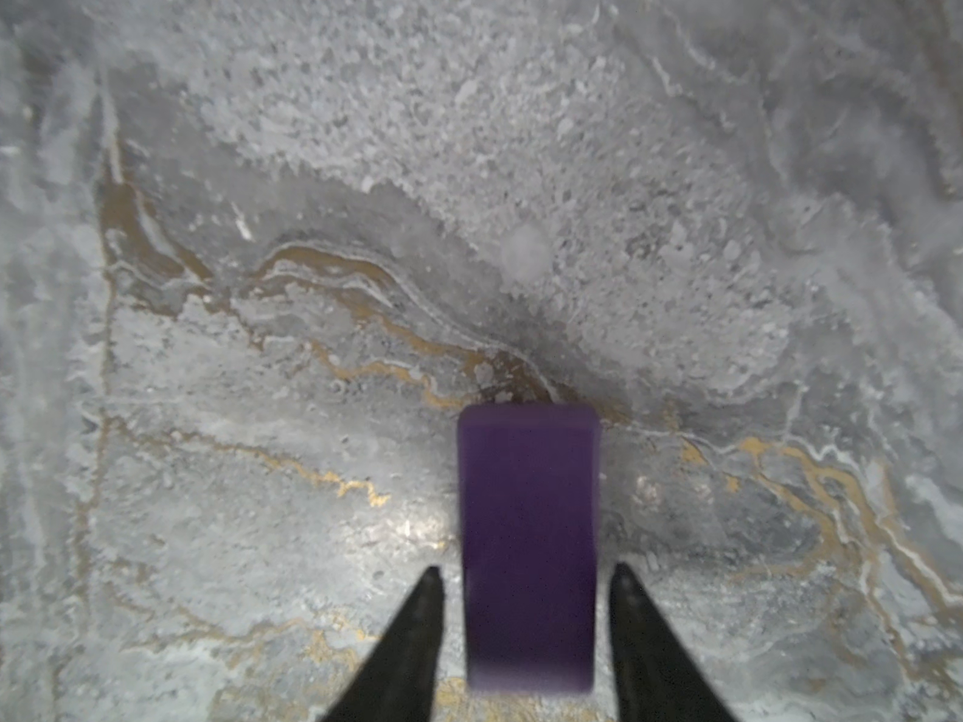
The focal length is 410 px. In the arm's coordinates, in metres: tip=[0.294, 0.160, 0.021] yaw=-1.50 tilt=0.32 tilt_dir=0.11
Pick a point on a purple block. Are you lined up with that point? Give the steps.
Purple block: pixel (528, 506)
Spot straight below the gripper: (534, 590)
Gap right in the image ≈ -0.001 m
Gap up in the image ≈ 0.024 m
Image right, in the arm's axes = (cos(yaw), sin(yaw)) = (cos(-1.50), sin(-1.50)) = (0.071, -0.997)
Image up, in the arm's axes = (-sin(yaw), cos(yaw)) = (0.997, 0.071)
Move = gap right · image right + gap up · image up = -0.001 · (0.071, -0.997) + 0.024 · (0.997, 0.071) = (0.024, 0.003) m
Goal = tip + move = (0.294, 0.160) + (0.024, 0.003) = (0.318, 0.163) m
Distance to move = √(0.024² + 0.003²) = 0.024 m
Lined up (within 0.02 m)? 0.024 ≥ 0.02, so no
